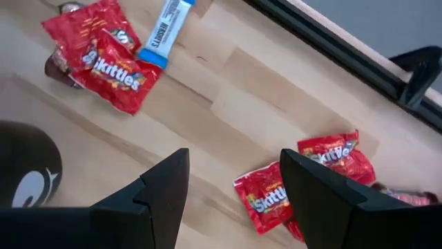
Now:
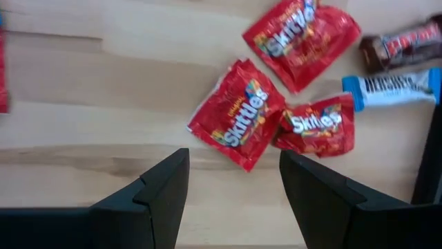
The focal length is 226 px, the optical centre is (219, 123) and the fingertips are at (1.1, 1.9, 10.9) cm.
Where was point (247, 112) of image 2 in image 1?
[279, 193]
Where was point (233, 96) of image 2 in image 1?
[275, 178]
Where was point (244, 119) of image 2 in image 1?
[275, 197]
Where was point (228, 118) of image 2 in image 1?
[264, 191]
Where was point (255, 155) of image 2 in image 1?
[269, 226]
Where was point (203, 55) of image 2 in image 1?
[268, 142]
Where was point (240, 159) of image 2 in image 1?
[258, 223]
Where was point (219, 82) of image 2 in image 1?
[270, 164]
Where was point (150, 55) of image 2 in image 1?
[236, 126]
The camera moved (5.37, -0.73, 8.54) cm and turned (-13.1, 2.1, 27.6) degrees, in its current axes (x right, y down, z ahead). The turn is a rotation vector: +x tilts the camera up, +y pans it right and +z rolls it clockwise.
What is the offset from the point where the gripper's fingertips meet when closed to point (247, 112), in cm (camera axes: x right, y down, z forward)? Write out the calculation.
In image 1: (279, 193)
Lens distortion: small
Without the rotation = (279, 193) rotated by (13.1, -2.1, -27.6) degrees = (282, 109)
Disparity in x = 282 - 247 = 35 px
Pixels from centre = 282 - 219 = 63 px
Depth = (focal length · move right - pixels from centre · move ahead) / disparity = (226 · 5.37 - 63 · 8.54) / 35 = (1213.62 - 538.02) / 35 = 675.6 / 35 = 19.3 cm
Right of the camera = (x - centre x) · depth / focal length = (247 - 219) · 19.3 / 226 = 2.4 cm
Down from the camera = (y - centre y) · depth / focal length = (112 - 123) · 19.3 / 226 = -0.9 cm
From the fingertips = (right, down, depth) - fingertips = (2.4, -0.9, 19.3) - (1.1, 1.9, 10.9) = (1.3, -2.8, 8.4) cm
Between the fingers? no
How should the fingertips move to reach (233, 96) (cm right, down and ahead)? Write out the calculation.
In image 1: (275, 178)
Lens distortion: small
Without the rotation = (275, 178) rotated by (13.1, -2.1, -27.6) degrees = (272, 98)
Disparity in x = 272 - 233 = 39 px
Pixels from centre = 272 - 219 = 53 px
Depth = (focal length · move right - pixels from centre · move ahead) / disparity = (226 · 5.37 - 53 · 8.54) / 39 = (1213.62 - 452.62) / 39 = 761 / 39 = 19.5 cm
Right of the camera = (x - centre x) · depth / focal length = (233 - 219) · 19.5 / 226 = 1.2 cm
Down from the camera = (y - centre y) · depth / focal length = (96 - 123) · 19.5 / 226 = -2.3 cm
From the fingertips = (right, down, depth) - fingertips = (1.2, -2.3, 19.5) - (1.1, 1.9, 10.9) = (0.1, -4.2, 8.6) cm
Between the fingers? no
